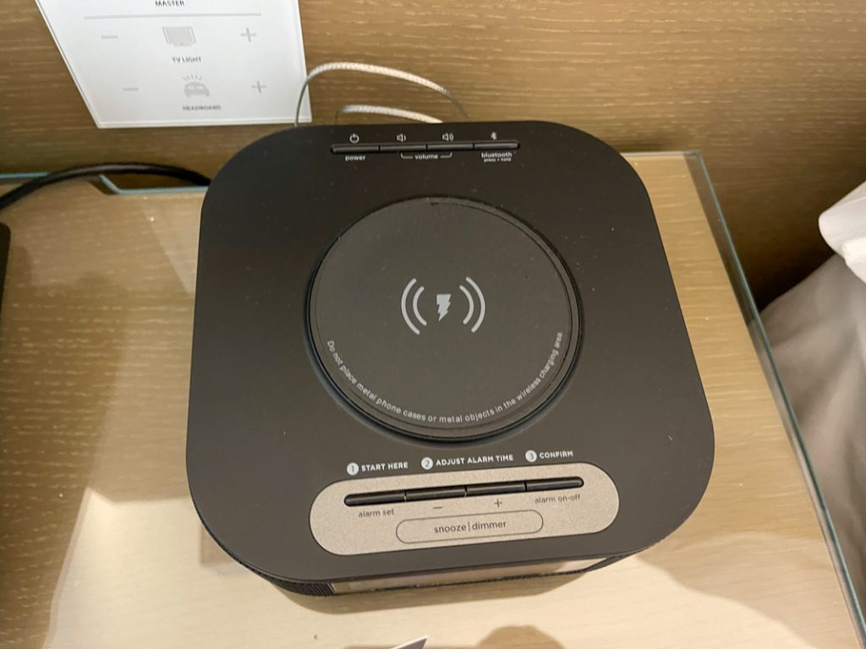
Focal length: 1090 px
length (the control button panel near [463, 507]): 10 cm.
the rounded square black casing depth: 35 cm.
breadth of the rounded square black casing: 16 cm.
